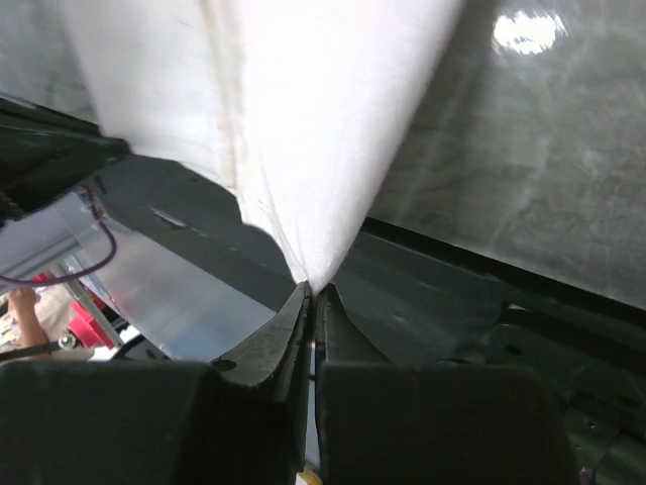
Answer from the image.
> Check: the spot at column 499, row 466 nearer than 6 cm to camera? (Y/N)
Y
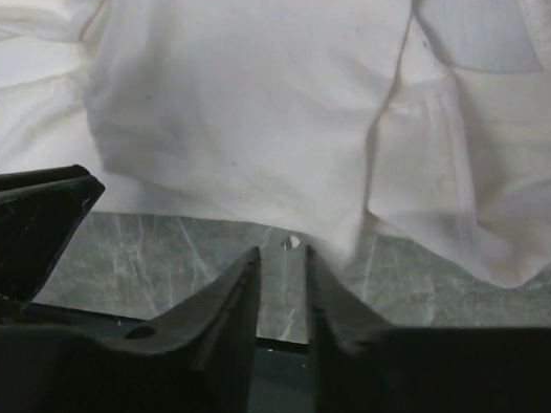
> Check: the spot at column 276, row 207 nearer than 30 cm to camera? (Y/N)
Y
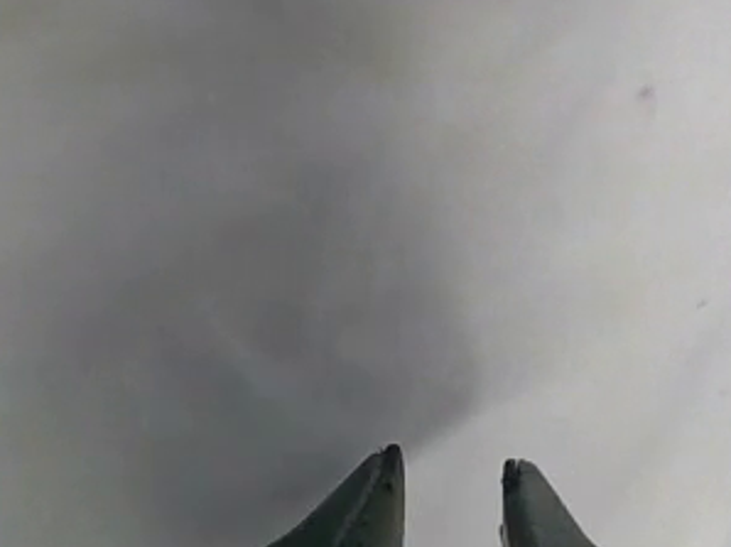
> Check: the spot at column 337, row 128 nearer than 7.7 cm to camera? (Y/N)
N
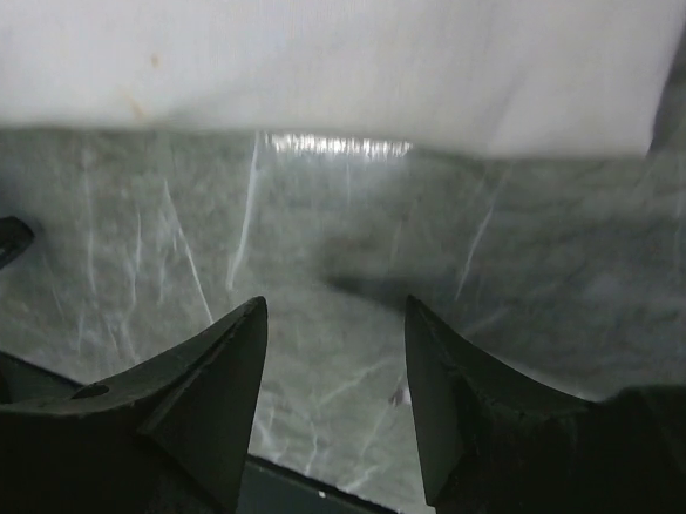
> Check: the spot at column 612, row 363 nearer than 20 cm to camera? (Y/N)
Y
